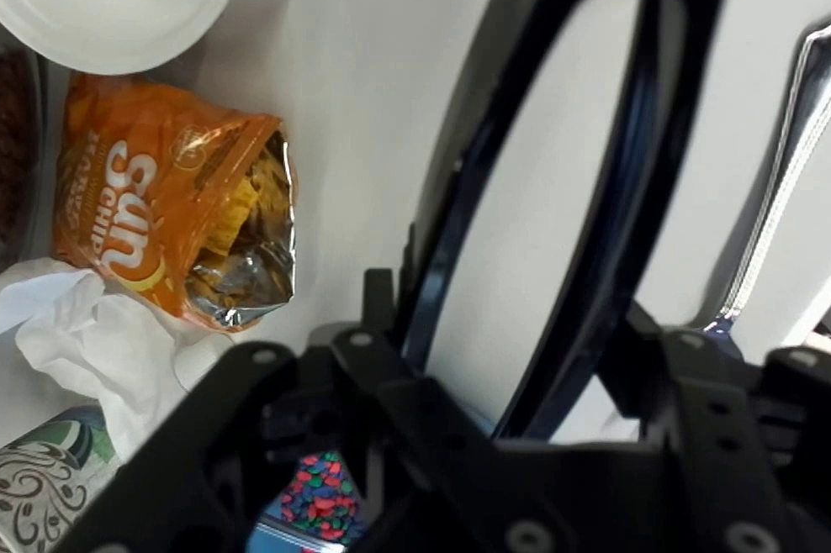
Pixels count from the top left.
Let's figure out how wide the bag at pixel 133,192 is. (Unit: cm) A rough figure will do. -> 12 centimeters
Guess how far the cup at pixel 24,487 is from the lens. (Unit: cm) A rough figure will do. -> 34 centimeters
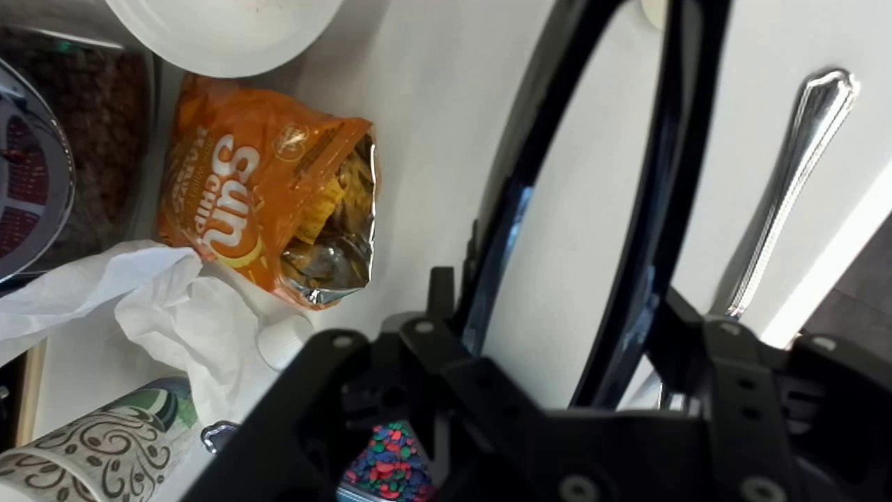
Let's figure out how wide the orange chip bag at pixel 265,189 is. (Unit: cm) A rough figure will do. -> 12 centimeters
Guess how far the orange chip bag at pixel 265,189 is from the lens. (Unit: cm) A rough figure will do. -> 24 centimeters
